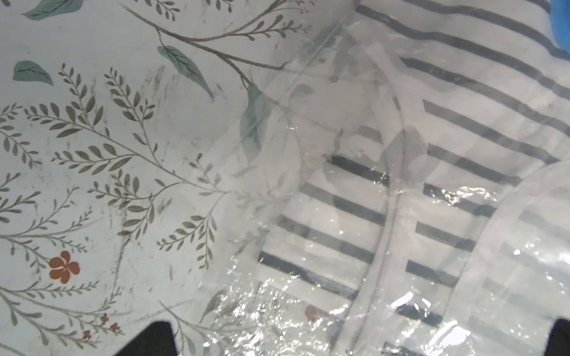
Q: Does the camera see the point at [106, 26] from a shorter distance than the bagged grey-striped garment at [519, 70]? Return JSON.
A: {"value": false}
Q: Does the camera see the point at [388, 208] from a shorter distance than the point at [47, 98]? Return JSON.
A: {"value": true}
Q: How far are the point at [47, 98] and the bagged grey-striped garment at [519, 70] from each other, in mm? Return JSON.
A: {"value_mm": 257}
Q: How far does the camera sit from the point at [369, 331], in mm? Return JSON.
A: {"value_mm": 191}
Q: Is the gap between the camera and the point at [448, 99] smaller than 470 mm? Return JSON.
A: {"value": true}
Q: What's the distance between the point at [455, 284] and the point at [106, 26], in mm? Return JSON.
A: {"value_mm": 229}
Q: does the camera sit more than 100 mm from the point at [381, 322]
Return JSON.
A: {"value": true}
